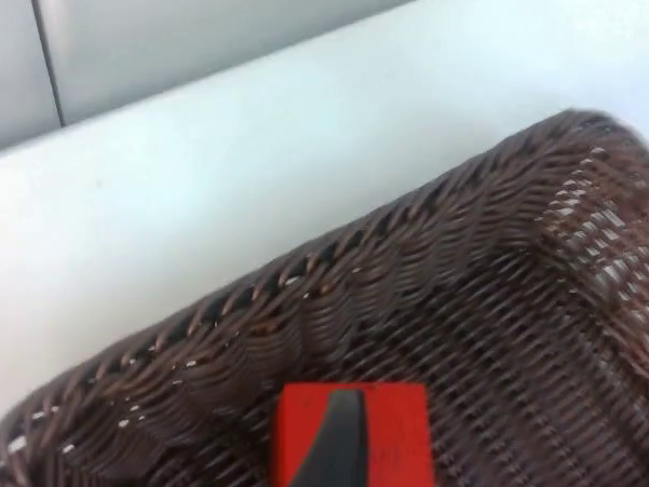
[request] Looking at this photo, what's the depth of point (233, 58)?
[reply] 379 mm.
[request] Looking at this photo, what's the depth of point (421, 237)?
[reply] 253 mm.
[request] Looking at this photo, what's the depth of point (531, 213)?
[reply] 304 mm.
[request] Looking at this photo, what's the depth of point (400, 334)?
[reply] 291 mm.
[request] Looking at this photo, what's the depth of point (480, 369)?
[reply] 291 mm.
